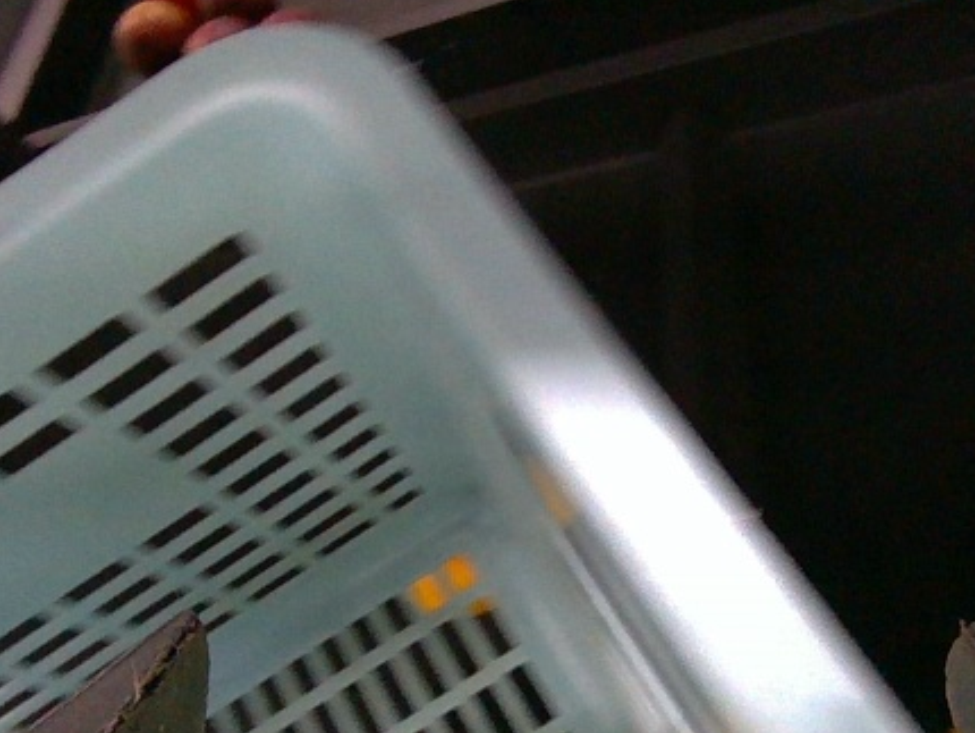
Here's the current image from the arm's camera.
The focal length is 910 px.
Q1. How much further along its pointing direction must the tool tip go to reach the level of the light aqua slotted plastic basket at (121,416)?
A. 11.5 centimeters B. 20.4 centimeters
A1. A

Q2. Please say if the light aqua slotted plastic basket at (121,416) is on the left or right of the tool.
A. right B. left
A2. B

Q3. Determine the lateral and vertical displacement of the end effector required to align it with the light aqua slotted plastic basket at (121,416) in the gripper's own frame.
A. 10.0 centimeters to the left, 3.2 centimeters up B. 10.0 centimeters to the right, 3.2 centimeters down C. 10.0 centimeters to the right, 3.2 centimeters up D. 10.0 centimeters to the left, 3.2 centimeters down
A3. D

